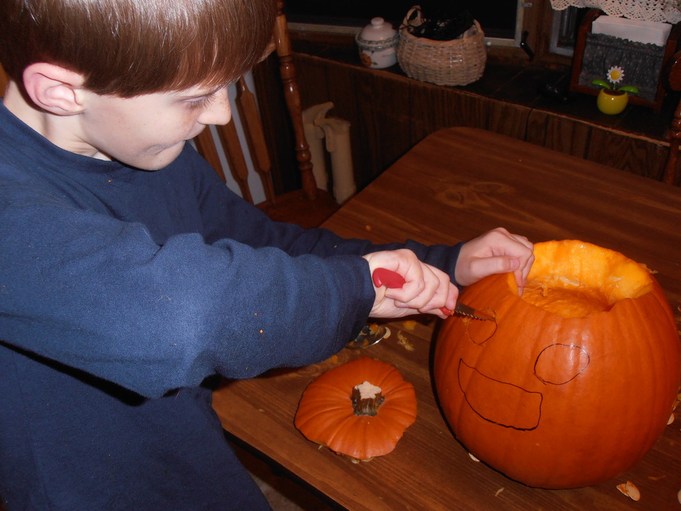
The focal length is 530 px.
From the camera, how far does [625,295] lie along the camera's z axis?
2.05 ft

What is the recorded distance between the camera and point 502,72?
1.70 metres

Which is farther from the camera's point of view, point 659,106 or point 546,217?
point 659,106

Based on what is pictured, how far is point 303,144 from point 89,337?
117 cm

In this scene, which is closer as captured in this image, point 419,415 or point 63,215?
point 63,215

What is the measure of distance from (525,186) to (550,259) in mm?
333

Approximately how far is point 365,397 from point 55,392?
1.18ft

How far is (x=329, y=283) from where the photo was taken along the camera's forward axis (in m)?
0.51

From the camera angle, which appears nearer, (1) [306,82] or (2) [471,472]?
(2) [471,472]

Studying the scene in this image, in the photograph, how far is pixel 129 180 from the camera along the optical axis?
68 centimetres

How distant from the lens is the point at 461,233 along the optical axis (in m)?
0.90

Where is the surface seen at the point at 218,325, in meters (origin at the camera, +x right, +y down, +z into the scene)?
(-0.10, 0.06, 0.43)

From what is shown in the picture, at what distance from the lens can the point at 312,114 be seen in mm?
2027

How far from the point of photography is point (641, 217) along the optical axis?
875mm

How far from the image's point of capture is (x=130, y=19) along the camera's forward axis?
0.42m

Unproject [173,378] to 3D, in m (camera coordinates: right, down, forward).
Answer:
(-0.13, 0.10, 0.43)

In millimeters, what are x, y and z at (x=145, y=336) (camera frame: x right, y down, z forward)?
(-148, 61, 406)

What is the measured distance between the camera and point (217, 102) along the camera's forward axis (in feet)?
1.86

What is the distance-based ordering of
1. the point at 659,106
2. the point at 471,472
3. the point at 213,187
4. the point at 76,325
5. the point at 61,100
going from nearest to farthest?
the point at 76,325 < the point at 61,100 < the point at 471,472 < the point at 213,187 < the point at 659,106

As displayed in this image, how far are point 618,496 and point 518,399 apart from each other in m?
0.15

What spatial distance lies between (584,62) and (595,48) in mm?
47

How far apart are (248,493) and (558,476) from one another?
436 millimetres

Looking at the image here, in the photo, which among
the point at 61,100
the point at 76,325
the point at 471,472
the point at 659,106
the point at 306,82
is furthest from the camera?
the point at 306,82
